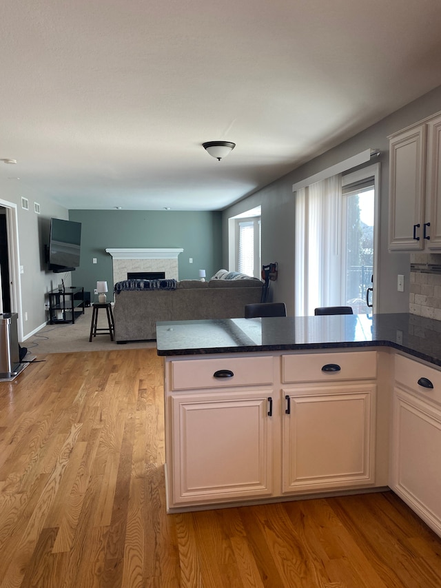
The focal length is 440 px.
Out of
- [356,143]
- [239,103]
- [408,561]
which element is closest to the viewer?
[408,561]

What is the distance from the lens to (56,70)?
2623 millimetres

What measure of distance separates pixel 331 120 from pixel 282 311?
1.63m

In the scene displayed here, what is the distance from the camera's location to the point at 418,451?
209cm

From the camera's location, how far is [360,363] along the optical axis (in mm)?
2287

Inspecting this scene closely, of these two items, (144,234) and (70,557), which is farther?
(144,234)

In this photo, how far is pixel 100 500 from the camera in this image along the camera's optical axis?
2.38 m

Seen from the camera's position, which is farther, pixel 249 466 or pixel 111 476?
pixel 111 476

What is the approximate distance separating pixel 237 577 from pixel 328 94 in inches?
114

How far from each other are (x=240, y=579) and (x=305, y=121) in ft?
10.7

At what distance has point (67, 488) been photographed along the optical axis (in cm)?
251

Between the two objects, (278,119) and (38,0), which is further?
(278,119)

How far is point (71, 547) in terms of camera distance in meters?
2.00

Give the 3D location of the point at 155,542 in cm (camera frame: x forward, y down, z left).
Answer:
(202, 113, 30)

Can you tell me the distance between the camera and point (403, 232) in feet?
8.99

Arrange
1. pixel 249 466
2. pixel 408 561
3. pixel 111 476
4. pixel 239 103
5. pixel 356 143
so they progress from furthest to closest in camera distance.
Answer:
pixel 356 143 → pixel 239 103 → pixel 111 476 → pixel 249 466 → pixel 408 561

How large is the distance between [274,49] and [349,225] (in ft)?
8.17

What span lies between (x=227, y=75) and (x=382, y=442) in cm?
231

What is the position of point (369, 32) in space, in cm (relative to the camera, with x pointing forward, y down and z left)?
(222, -131, -75)

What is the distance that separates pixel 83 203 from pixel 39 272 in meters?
2.51

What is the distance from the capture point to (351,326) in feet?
8.85

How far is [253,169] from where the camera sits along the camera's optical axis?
586 centimetres

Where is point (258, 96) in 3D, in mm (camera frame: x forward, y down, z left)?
(3107, -1381, -268)
